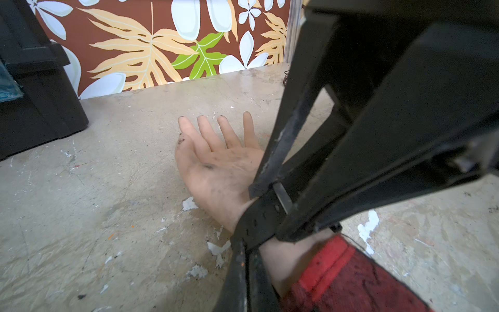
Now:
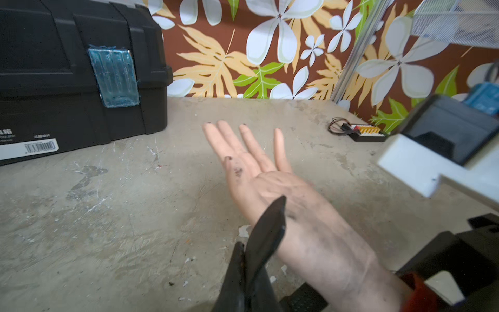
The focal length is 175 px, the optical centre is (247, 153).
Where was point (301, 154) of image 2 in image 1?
[256, 111]
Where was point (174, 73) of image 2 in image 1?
[96, 70]
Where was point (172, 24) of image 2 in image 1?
[70, 8]
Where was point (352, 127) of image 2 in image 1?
hidden
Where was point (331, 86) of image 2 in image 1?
[281, 47]
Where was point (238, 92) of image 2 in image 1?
[182, 76]
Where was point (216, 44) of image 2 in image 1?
[135, 24]
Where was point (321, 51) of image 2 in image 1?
[259, 11]
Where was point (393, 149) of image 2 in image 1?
moved
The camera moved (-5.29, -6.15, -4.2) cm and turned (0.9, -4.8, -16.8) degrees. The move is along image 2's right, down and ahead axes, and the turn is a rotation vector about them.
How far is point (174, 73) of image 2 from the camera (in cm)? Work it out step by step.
Match in image 1: (96, 70)
Lens distortion: small, but non-square pixels can throw off triangulation
Depth ~ 48.6 cm
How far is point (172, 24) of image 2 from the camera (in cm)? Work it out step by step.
Match in image 1: (70, 8)
Lens distortion: small, but non-square pixels can throw off triangulation
Depth ~ 42.2 cm
